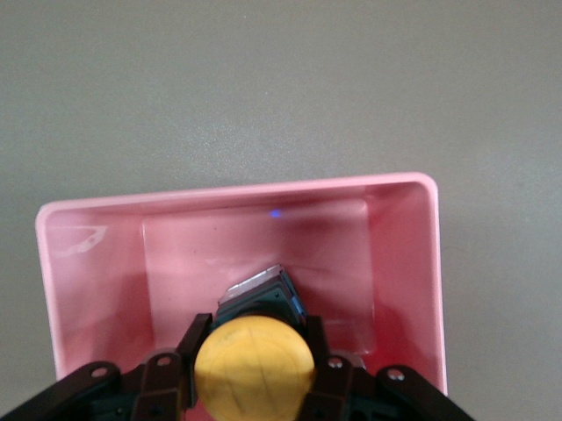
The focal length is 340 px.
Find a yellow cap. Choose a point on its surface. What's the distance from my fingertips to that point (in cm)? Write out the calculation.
Where the fingertips would meet: at (260, 335), depth ≈ 16.4 cm
Yellow cap: at (255, 363), depth ≈ 10.6 cm
Forward = object depth − fingertip depth = 10.6 − 16.4 = -5.8 cm
Right of the fingertips ≈ 0.2 cm
Down from the fingertips ≈ -1.2 cm
Distance = √(forward² + right² + down²) = √((-5.8)² + 0.2² + (-1.2)²) = 5.9 cm
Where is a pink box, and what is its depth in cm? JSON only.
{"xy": [137, 263], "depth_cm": 17.9}
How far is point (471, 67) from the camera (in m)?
0.186
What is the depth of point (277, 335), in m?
0.108
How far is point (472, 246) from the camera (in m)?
0.192
